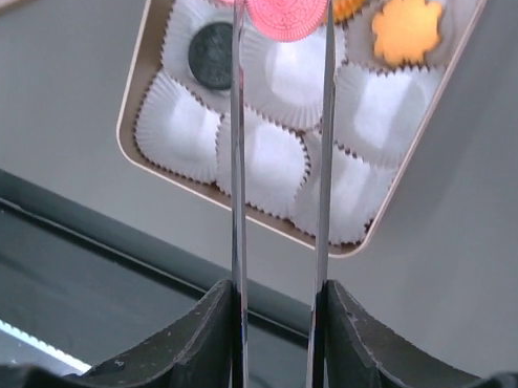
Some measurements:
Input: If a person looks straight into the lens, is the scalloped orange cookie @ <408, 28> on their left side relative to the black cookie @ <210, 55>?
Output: Yes
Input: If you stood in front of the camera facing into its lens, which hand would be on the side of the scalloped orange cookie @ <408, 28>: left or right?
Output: Left
